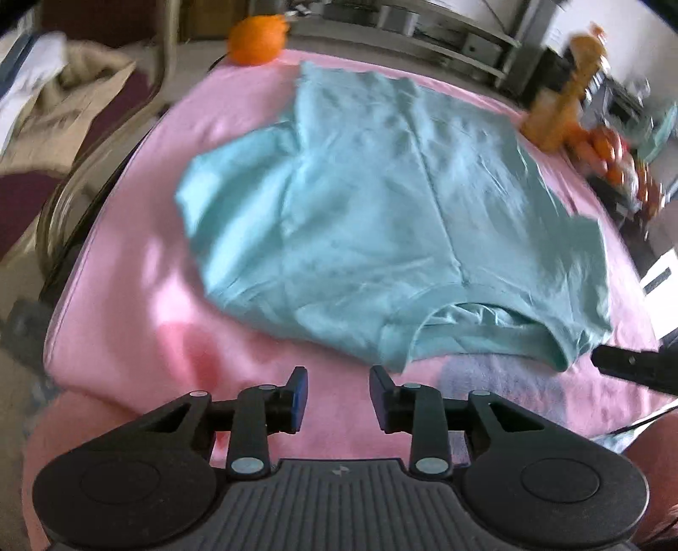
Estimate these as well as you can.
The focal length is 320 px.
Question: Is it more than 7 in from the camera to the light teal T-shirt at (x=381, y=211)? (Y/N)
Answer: Y

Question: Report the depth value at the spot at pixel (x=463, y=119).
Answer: 16.2 in

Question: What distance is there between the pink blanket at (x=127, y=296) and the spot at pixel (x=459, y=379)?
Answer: 8.9 in

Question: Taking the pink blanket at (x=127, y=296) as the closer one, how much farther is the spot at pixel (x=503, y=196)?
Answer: 5.5 in

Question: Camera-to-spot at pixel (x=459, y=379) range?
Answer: 7.5 in

